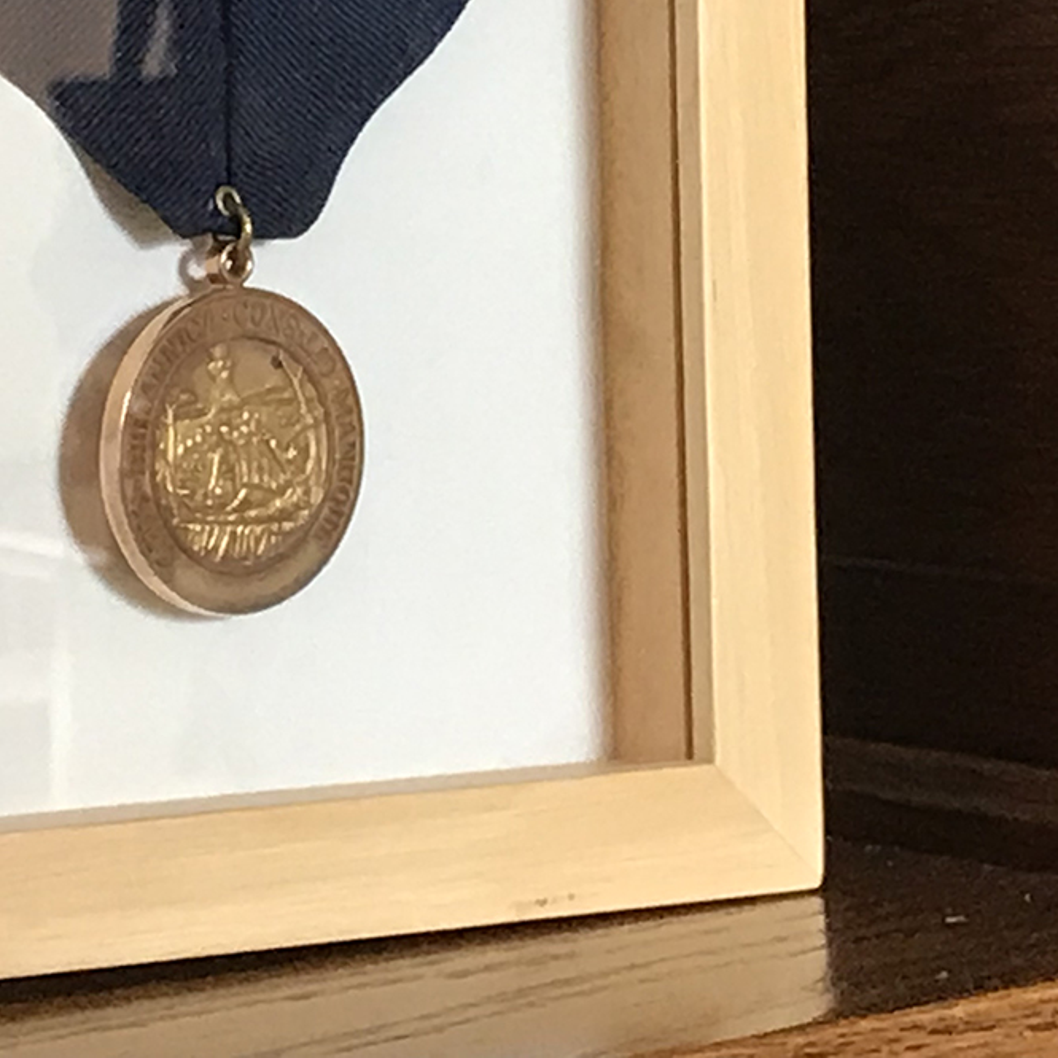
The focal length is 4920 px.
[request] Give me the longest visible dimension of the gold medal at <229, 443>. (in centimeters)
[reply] ~4.9 cm
